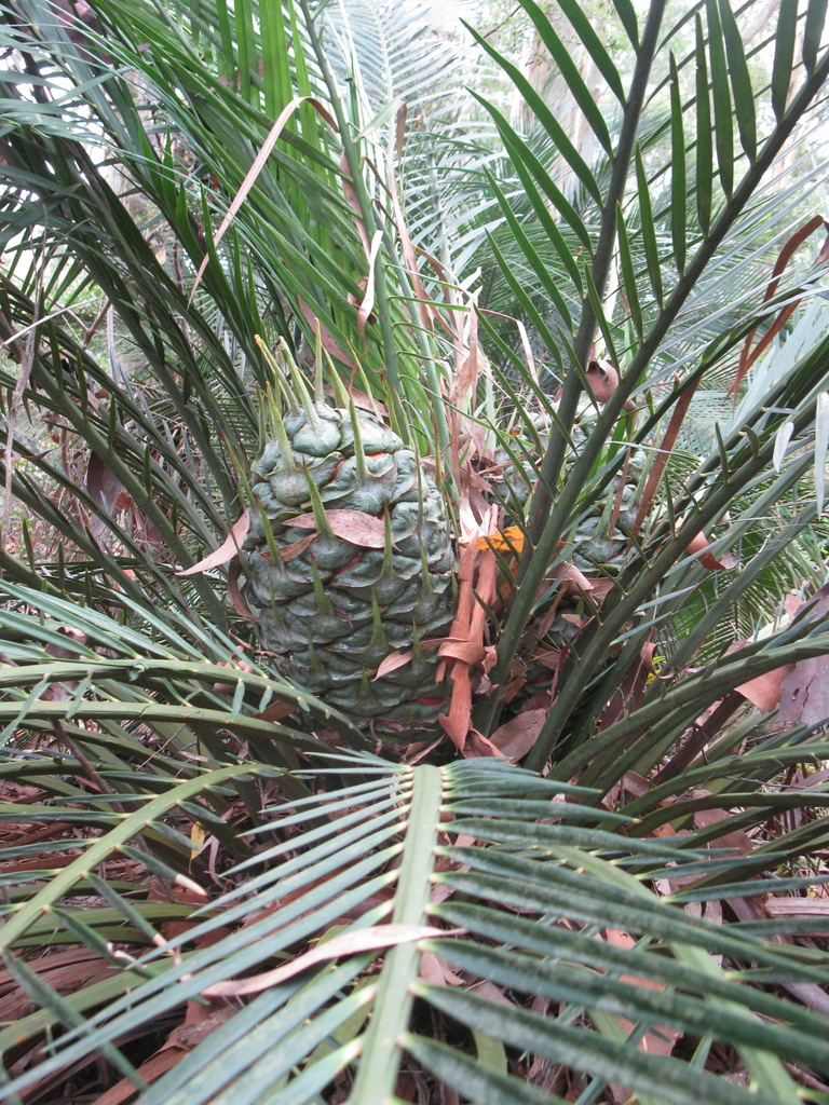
For my lab report, what is the width of the cycad cone at pixel <338, 572>? Answer in a sentence.
Answer: For the cycad cone at pixel <338, 572>, the width is 18.4cm.
The cycad cone at pixel <338, 572>: how long? Answer in a sentence.
Answer: A ruler laid along the cycad cone at pixel <338, 572> would read about 36.0cm.
